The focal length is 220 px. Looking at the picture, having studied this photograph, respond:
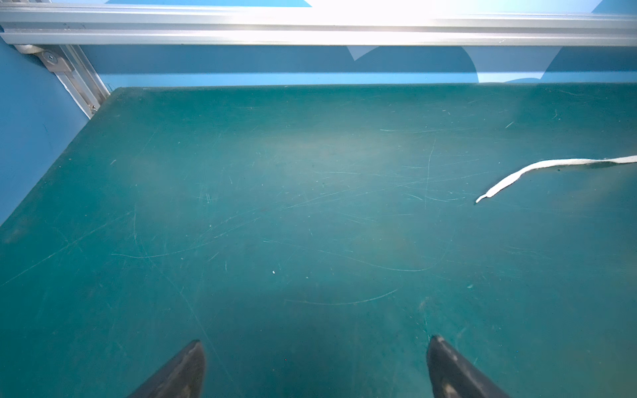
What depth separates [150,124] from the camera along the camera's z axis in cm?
27.9

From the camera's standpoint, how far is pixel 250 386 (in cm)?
13.4

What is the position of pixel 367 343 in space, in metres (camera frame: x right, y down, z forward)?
(0.036, 0.078, 0.150)

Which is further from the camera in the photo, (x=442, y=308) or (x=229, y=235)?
(x=229, y=235)

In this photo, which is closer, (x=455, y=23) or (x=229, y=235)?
(x=229, y=235)

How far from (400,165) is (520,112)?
0.25 meters

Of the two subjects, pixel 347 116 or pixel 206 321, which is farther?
pixel 347 116

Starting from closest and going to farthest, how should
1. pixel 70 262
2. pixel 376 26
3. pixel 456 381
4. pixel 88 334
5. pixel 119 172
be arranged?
pixel 456 381 < pixel 88 334 < pixel 70 262 < pixel 119 172 < pixel 376 26

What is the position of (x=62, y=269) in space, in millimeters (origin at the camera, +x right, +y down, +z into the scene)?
(-193, 35, 171)

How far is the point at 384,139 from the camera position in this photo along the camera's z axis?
0.918 ft

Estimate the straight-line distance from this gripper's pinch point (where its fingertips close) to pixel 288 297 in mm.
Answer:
74

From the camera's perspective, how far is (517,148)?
0.28 metres

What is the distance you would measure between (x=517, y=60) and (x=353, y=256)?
0.45 metres

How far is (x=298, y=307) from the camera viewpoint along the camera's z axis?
0.16 m

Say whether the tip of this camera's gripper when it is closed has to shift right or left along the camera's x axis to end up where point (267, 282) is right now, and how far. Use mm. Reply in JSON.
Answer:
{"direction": "left", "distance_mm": 34}

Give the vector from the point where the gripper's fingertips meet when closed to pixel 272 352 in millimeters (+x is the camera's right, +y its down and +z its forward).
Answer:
(-26, 30, 51)

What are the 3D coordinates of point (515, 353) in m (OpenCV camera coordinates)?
(0.137, 0.085, 0.150)

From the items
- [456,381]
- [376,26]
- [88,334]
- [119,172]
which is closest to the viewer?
[456,381]

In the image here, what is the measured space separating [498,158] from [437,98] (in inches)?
5.32

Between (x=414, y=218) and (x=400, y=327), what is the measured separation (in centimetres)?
9.7

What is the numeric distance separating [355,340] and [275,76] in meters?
0.35

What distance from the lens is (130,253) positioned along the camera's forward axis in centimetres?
18.0

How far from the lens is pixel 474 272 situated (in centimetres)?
18.3

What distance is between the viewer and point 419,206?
8.69 inches

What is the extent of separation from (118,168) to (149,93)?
149 mm

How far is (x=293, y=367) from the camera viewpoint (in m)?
0.14

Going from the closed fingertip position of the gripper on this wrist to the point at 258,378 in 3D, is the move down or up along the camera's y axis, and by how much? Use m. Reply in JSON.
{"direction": "down", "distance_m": 0.040}
